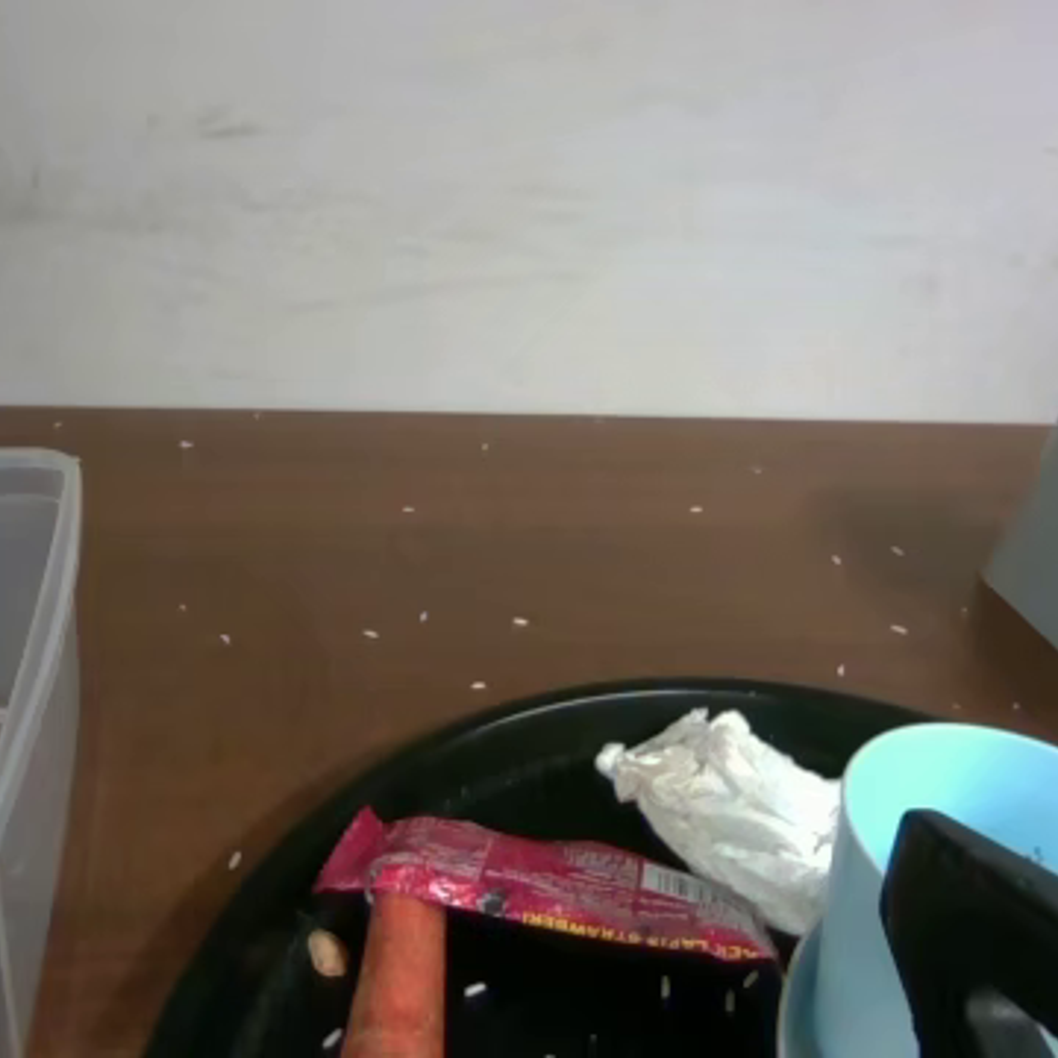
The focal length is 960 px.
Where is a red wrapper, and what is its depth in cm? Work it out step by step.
Position in the image: (568, 886)
Endpoints: (338, 845), (757, 921)
Apparent size = sqrt((757 - 338)**2 + (921 - 845)**2) = 426 px
Actual size ~ 12.0 cm
Distance from the camera = focal length * actual size / apparent size = 960 * 12.0 / 426 = 27.0 cm
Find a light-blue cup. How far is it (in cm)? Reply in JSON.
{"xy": [980, 774], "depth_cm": 23.6}
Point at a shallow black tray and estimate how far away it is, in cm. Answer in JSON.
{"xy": [498, 774], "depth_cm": 33.6}
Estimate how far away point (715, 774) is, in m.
0.313
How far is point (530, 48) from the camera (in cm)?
53.4
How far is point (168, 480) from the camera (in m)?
0.531
